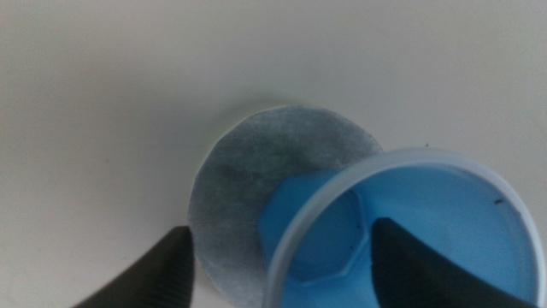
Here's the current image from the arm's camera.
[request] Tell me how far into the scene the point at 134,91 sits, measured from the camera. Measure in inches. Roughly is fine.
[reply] 6
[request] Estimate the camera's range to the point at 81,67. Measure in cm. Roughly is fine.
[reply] 14
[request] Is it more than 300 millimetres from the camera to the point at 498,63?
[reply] No
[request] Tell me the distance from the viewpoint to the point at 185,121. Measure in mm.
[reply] 149
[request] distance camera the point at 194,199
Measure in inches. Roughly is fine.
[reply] 6
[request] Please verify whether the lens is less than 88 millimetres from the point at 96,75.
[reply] No
